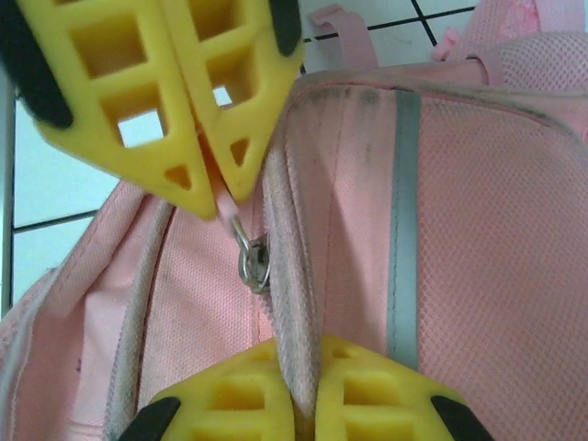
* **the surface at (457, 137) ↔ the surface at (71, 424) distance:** 170 millimetres
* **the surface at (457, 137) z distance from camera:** 122 millimetres
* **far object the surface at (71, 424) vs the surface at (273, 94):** the surface at (71, 424)
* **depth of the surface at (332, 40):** 263 millimetres
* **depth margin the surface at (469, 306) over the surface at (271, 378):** 33 millimetres
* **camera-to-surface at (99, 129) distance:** 65 millimetres
